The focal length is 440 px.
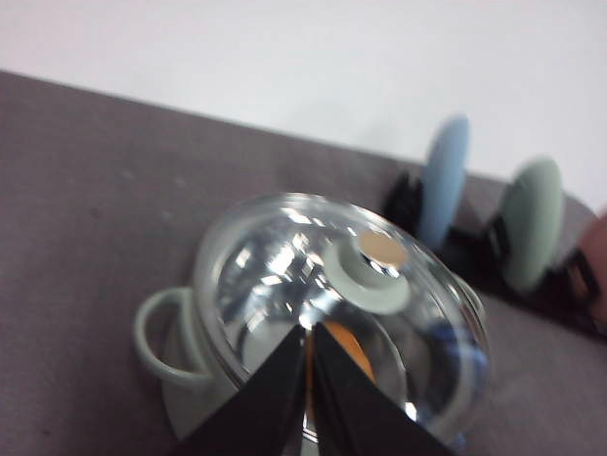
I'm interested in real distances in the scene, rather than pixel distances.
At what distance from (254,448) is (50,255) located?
457 mm

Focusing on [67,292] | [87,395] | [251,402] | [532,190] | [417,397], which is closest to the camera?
[251,402]

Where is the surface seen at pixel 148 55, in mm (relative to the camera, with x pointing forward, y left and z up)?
(684, 235, 262)

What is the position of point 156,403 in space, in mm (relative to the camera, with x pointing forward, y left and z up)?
(382, 124, -149)

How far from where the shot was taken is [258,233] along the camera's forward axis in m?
0.396

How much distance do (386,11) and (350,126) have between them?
21.0 centimetres

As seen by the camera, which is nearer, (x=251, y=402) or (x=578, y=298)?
(x=251, y=402)

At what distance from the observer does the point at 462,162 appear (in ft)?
1.758

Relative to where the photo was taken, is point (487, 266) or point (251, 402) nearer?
point (251, 402)

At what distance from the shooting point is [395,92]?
0.819 metres

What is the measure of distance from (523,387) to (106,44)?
738 millimetres

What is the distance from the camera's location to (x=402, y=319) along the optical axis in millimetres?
438

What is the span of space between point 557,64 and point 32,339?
953mm

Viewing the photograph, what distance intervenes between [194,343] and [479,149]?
33.49 inches

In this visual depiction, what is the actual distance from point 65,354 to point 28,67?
484mm

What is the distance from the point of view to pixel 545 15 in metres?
0.775

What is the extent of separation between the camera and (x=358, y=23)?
716 millimetres

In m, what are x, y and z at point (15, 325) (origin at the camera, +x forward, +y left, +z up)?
(0.390, 0.248, -0.084)

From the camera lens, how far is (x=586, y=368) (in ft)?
2.024

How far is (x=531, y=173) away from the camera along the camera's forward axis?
58.8cm

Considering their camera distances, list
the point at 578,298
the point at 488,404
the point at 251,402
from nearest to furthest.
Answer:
1. the point at 251,402
2. the point at 488,404
3. the point at 578,298

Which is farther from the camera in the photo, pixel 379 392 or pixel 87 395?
pixel 87 395

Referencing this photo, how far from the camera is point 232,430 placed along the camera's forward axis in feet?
0.247
